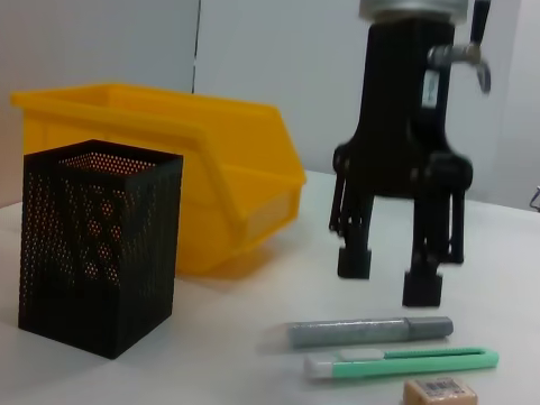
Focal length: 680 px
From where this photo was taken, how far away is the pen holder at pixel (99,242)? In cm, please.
Roughly 39 centimetres from the viewpoint.
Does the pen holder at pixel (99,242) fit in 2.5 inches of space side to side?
nope
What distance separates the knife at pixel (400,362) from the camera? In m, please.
I'd say 0.40 metres.
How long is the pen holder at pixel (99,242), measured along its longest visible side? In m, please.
It comes to about 0.13 metres.
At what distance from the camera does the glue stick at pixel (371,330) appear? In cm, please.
Around 44 centimetres.
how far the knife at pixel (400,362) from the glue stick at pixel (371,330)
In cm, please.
Around 4 centimetres, point to point.
